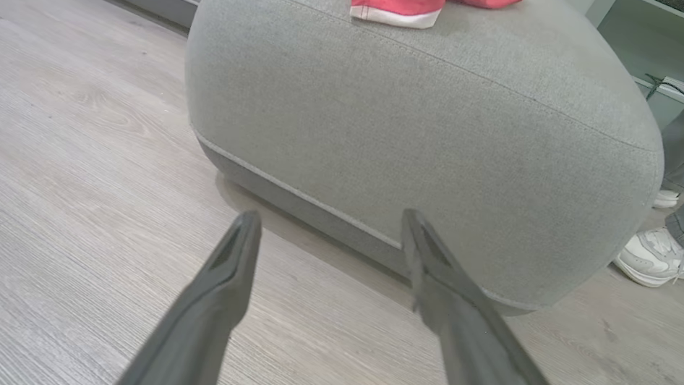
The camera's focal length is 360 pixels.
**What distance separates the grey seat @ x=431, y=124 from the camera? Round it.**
Around 0.36 meters.

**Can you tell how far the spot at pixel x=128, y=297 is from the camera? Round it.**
Roughly 0.45 meters.

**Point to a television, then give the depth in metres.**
I can't tell, because I don't see any television.

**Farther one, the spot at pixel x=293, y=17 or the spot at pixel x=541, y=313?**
Looks like the spot at pixel x=541, y=313.

